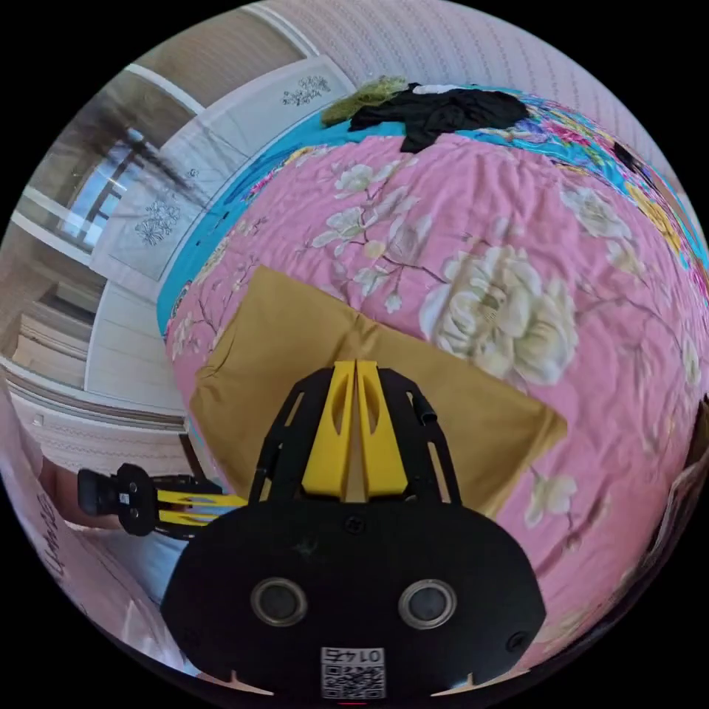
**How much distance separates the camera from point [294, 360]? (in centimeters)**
23.5 centimeters

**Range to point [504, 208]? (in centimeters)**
16.5 centimeters

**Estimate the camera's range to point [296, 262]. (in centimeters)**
28.4 centimeters

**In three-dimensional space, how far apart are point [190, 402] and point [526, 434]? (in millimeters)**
492 millimeters

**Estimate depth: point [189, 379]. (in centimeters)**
35.5 centimeters

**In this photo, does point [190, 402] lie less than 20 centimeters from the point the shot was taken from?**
No

